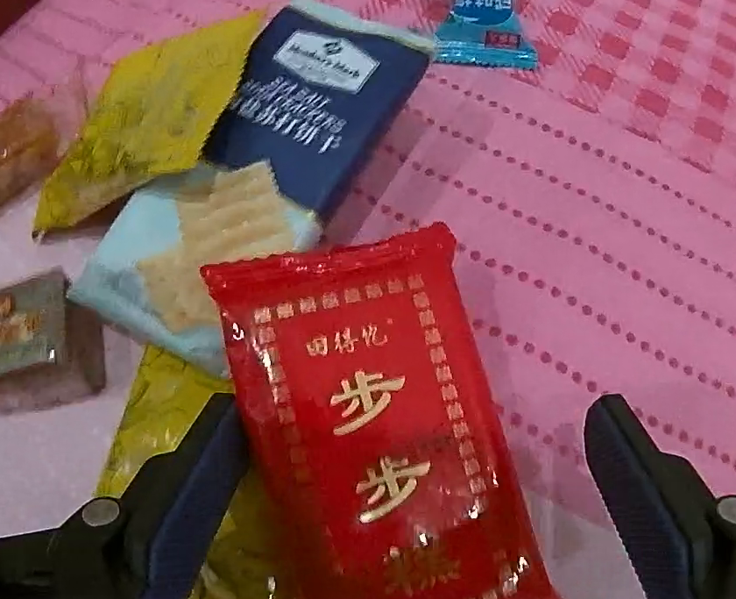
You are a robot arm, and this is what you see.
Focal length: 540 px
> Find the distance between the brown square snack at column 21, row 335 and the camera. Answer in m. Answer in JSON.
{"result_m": 0.134}
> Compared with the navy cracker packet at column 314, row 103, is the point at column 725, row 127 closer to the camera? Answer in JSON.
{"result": false}
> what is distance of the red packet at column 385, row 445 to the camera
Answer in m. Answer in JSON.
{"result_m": 0.110}
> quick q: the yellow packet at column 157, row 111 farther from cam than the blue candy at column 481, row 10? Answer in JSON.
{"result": false}
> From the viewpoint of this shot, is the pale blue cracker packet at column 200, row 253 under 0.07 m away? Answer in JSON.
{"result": false}
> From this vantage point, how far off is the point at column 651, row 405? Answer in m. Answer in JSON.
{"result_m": 0.138}
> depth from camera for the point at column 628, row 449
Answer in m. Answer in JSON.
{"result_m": 0.087}
